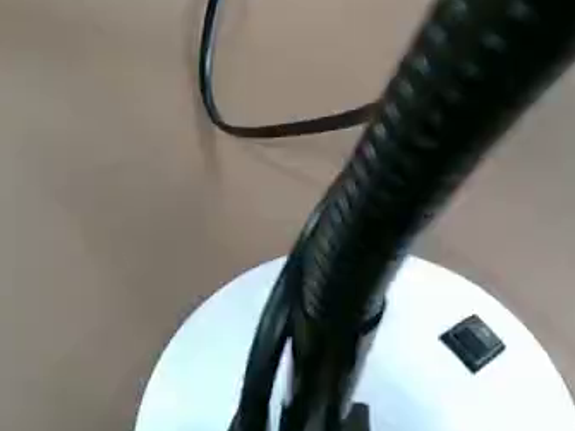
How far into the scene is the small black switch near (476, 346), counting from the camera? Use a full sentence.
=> The distance between the lens and the small black switch near (476, 346) is 22.7 cm.
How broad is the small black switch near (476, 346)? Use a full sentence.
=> A grasp on the small black switch near (476, 346) requires a jaw opening of about 1.6 cm.
